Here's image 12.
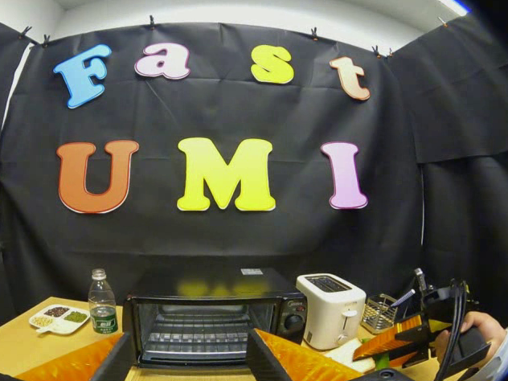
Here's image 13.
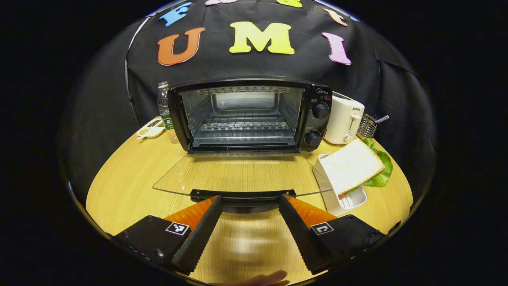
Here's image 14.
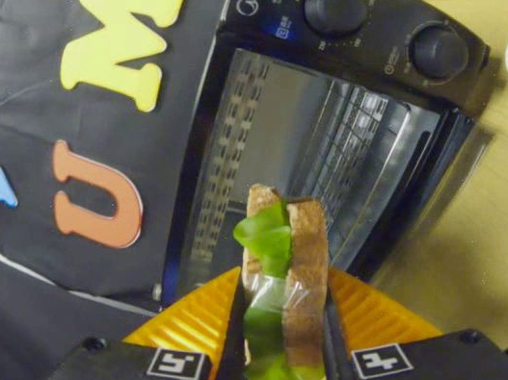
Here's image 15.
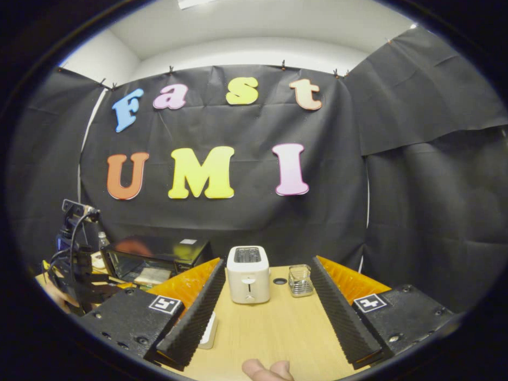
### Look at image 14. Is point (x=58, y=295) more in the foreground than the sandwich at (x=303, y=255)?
no

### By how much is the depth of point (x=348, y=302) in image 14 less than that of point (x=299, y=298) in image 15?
38 cm

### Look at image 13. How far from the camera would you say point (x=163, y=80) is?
50 cm

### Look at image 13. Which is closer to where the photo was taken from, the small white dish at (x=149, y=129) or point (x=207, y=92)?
point (x=207, y=92)

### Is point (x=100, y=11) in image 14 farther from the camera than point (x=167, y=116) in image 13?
yes

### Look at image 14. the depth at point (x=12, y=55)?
58 cm

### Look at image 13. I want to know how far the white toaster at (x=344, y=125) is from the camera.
29 cm

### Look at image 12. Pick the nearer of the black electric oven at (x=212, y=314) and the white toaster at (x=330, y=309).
the white toaster

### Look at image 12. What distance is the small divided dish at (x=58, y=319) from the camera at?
44 cm

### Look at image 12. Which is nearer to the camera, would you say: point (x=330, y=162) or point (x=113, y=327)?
point (x=113, y=327)

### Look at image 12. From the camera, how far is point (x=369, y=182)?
95 cm

